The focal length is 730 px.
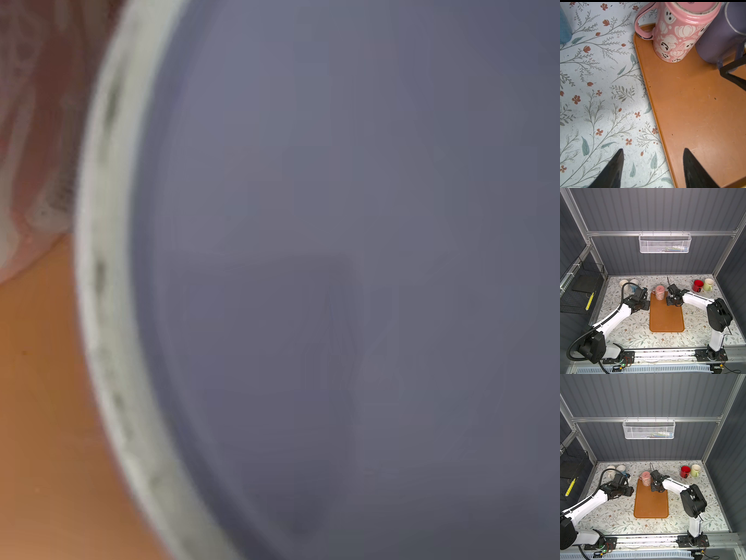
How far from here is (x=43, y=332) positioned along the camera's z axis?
0.462 ft

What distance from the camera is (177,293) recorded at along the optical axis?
2.21 inches

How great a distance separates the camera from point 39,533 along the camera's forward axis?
13.7 centimetres

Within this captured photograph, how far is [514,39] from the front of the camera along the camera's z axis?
58 mm

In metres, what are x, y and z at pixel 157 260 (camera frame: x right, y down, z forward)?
(-0.010, -0.001, 0.056)

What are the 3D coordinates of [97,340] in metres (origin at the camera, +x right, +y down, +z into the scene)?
(-0.014, 0.004, 0.054)

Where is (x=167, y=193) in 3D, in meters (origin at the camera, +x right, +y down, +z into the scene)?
(-0.009, -0.006, 0.057)

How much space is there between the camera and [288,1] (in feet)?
0.19

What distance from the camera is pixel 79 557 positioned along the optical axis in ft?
0.45

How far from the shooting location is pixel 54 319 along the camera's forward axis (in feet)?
0.46

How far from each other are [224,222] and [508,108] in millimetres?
22

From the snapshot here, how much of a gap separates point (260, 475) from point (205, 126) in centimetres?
2.5

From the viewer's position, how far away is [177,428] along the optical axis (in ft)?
0.18

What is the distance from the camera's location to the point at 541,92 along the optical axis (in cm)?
5.8
